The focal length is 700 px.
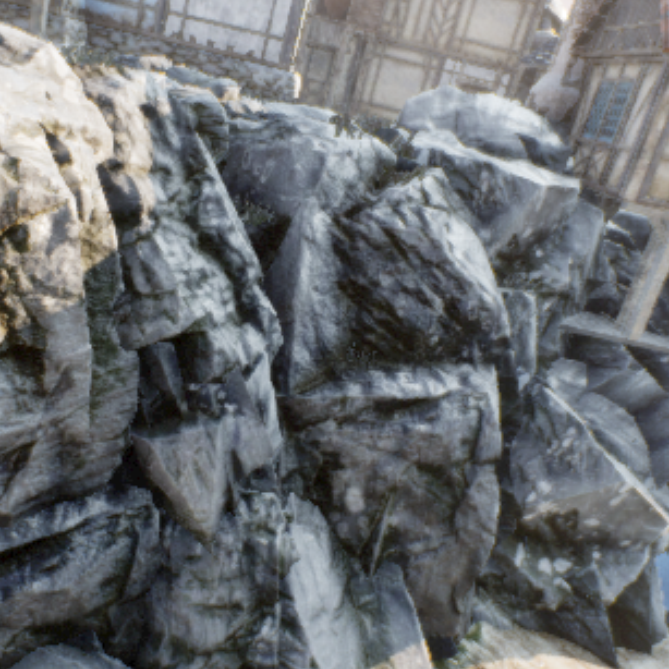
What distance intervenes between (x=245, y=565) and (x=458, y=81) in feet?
71.9

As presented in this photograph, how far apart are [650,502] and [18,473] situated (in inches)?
496

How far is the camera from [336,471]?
10506mm

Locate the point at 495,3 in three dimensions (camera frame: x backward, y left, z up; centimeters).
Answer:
(-2520, -570, 1197)

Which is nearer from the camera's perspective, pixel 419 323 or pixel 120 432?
pixel 120 432

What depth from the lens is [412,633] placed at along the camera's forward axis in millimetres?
11043

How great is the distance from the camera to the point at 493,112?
56.1 ft

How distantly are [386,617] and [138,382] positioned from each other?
5721 mm

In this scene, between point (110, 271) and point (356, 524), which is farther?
point (356, 524)

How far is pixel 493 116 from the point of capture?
16986 millimetres

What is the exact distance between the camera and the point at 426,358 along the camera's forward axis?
12.1m

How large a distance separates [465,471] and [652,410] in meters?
8.17

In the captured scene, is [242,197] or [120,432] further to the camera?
[242,197]

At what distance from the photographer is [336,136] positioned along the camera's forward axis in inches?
443

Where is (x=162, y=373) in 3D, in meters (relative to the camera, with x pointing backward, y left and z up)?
(-7.80, 1.98, -0.43)

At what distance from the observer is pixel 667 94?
49.3 feet

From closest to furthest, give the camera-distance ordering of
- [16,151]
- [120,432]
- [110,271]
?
[16,151], [110,271], [120,432]

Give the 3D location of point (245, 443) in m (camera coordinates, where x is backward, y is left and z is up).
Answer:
(-8.42, 1.11, -1.29)

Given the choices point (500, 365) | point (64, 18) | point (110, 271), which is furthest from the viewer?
point (64, 18)

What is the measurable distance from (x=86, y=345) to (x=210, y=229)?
2.43 metres

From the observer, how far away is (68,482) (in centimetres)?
745

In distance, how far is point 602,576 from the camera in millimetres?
15151

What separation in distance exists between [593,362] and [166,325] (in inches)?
516
